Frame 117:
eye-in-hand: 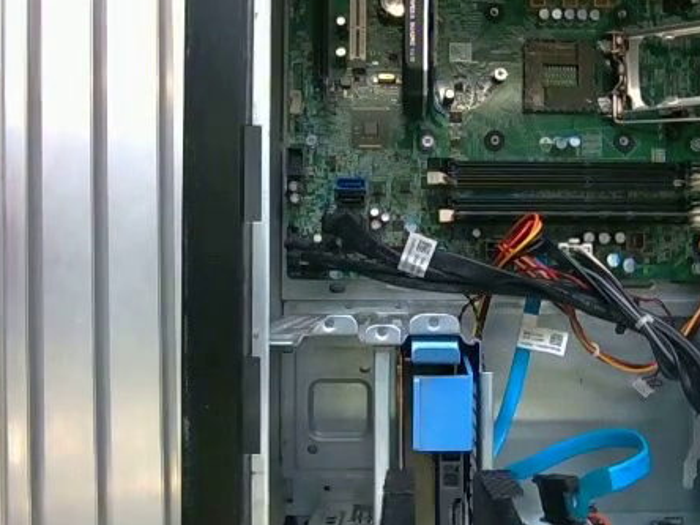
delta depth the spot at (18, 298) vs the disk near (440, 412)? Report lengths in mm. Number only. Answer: 178
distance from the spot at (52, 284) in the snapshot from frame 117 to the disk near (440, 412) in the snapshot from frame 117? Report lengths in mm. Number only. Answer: 277
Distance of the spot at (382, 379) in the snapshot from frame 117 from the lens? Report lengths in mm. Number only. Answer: 221
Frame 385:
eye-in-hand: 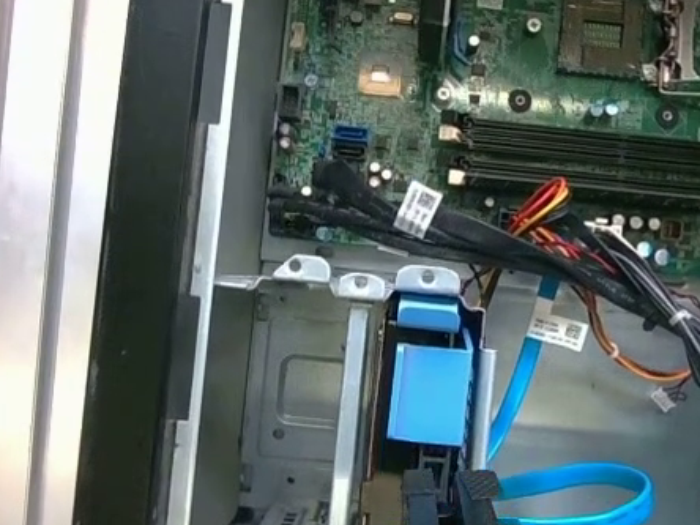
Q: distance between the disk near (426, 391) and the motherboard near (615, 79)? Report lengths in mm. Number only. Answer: 218
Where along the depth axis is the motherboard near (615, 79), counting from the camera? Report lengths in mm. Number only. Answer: 305
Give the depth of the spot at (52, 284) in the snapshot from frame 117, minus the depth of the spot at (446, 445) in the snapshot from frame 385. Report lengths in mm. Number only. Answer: 221
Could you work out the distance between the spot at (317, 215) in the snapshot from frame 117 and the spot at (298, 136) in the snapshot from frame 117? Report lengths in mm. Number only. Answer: 47
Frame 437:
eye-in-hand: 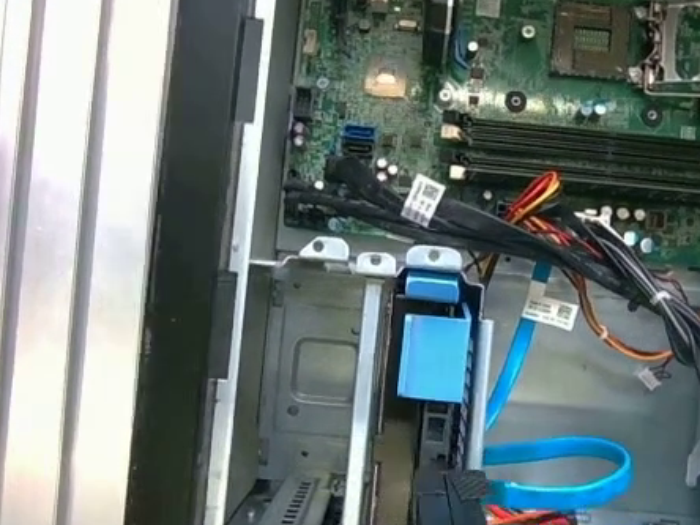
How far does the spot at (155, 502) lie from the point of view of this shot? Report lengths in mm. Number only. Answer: 184
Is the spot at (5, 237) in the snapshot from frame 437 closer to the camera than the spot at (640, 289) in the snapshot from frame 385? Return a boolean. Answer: false
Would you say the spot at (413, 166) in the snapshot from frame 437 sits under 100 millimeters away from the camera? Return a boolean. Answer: false
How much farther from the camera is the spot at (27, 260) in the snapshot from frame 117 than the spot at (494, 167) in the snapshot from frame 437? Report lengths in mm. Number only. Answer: 71
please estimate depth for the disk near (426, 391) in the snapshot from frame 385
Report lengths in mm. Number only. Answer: 170
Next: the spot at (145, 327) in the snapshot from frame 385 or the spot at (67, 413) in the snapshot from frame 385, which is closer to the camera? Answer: spot at (145, 327) in the snapshot from frame 385
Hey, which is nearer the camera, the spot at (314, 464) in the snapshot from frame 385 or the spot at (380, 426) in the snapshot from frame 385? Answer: spot at (380, 426) in the snapshot from frame 385
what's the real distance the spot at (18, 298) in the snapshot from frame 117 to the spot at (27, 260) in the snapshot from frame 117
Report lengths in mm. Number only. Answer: 24
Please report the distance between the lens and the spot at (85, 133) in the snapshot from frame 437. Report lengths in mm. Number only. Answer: 371
